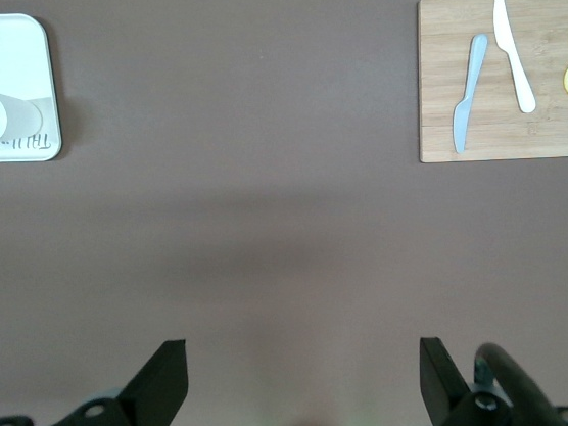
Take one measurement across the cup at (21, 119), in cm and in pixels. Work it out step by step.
Real size ≈ 5.9 cm
Opposite edges: (21, 99), (21, 137)
Size in the image = 137 − 99 = 38 px
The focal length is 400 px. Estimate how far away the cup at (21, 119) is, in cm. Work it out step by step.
Distance = focal length × real size ÷ size in the image = 400 × 5.9 ÷ 38 = 62.1 cm
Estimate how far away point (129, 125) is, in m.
0.624
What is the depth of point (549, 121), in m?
0.595
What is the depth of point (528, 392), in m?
0.102
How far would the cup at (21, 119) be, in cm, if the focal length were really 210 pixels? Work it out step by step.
Distance = focal length × real size ÷ size in the image = 210 × 5.9 ÷ 38 = 32.6 cm
